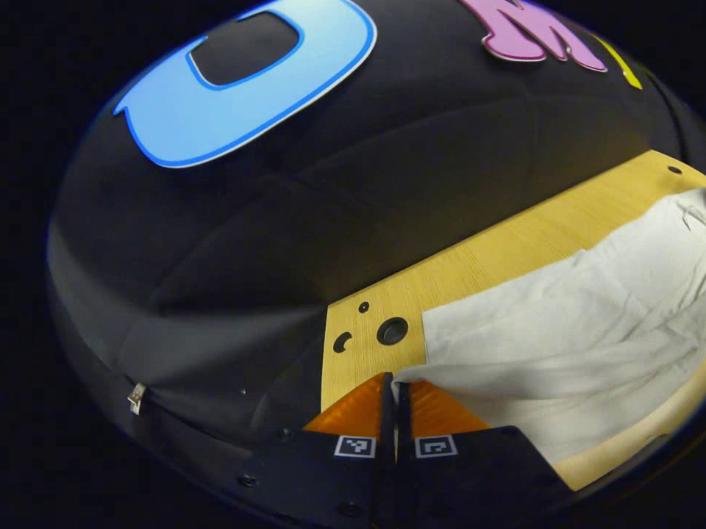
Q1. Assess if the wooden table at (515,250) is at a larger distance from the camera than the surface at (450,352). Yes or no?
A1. yes

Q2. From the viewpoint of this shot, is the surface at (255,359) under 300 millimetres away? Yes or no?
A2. no

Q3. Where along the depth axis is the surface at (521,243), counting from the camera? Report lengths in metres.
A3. about 0.328 metres

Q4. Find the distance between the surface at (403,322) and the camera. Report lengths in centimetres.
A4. about 35.1 centimetres

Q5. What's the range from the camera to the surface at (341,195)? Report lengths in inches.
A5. about 11.3 inches

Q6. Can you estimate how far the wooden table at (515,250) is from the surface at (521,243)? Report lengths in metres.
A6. about 0.021 metres

